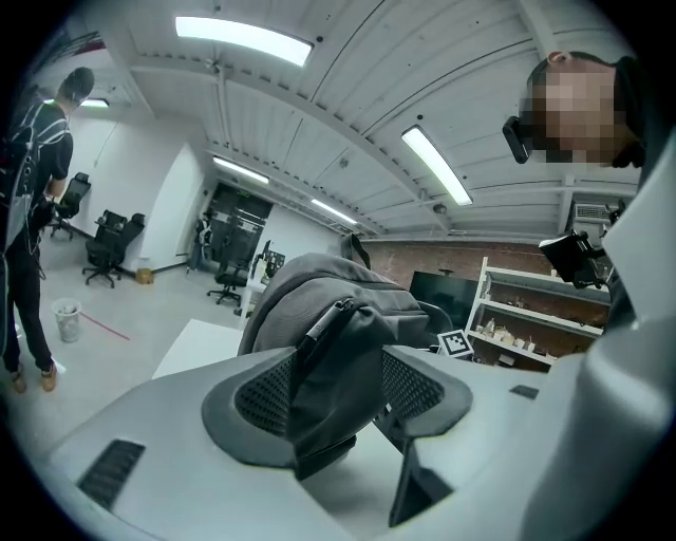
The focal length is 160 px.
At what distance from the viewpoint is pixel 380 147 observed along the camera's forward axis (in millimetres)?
1785

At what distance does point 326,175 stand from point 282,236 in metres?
2.33

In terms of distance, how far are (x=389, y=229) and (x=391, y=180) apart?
2273 mm

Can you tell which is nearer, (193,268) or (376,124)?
(376,124)

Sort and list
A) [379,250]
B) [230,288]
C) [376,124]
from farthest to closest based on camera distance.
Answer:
[379,250] > [230,288] > [376,124]

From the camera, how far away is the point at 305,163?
2656mm

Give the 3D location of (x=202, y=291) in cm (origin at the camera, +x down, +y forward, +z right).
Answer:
(40.1, 253.3, -267.8)

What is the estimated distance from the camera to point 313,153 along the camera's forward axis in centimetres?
232.0

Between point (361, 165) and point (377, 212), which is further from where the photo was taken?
point (377, 212)

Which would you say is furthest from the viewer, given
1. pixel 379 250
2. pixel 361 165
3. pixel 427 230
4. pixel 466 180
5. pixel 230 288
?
pixel 379 250

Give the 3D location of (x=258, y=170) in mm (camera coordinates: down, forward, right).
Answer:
(-2177, 2922, -1776)

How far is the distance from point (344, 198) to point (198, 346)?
384.3 cm

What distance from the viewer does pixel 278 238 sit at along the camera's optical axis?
176.33 inches

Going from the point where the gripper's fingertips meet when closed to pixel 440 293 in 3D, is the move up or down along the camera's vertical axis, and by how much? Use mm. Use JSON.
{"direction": "down", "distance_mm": 324}

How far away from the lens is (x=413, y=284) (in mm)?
2882

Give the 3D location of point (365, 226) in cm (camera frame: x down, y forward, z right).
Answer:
(-124.7, 440.5, 73.7)

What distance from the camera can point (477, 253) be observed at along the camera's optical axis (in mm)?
2378

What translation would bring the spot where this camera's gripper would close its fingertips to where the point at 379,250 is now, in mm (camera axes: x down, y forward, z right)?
(-634, 4519, 1169)

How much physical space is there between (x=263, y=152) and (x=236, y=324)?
315.9 centimetres

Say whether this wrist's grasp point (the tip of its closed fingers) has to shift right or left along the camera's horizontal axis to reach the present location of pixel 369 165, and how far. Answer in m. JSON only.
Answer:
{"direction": "right", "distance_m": 0.453}

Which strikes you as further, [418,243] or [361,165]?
[418,243]

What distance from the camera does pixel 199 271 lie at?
347.4cm

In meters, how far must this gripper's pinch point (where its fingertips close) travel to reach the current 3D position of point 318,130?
2.61

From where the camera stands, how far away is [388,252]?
14.242 ft

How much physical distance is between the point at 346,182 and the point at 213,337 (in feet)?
10.56

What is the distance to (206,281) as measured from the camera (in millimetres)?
3066

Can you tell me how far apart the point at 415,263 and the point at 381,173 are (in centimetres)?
211.9
